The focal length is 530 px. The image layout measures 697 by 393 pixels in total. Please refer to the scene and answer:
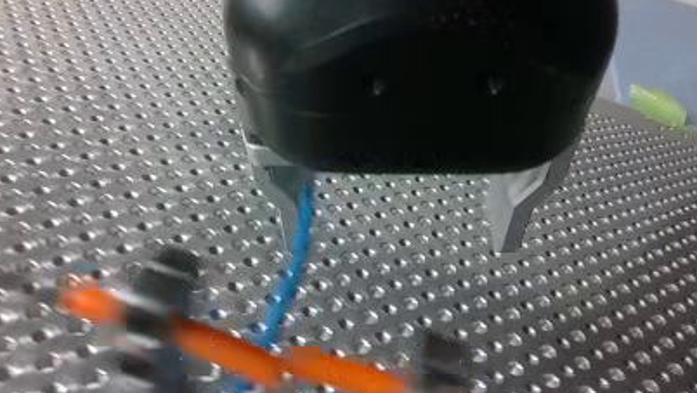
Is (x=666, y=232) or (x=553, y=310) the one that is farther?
(x=666, y=232)

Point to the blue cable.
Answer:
(295, 265)

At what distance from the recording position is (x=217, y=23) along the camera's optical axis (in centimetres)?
54.2

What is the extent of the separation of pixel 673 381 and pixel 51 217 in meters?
0.349

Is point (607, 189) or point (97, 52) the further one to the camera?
point (607, 189)

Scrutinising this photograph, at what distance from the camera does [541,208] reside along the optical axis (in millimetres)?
409

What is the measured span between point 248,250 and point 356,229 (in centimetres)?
7.1

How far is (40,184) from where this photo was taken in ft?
0.964

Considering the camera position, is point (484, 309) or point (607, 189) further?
point (607, 189)

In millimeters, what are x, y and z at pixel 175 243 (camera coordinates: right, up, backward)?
(-92, -25, -283)

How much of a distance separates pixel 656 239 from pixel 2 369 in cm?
43.6

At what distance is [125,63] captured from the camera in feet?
1.415

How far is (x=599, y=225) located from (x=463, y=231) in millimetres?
127

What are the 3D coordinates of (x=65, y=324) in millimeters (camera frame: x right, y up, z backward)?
(-122, -55, -230)

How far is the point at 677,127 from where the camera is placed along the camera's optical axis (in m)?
0.647

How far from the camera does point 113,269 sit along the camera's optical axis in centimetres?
26.0

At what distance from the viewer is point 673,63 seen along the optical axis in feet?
2.734

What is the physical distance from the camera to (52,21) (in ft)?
1.491
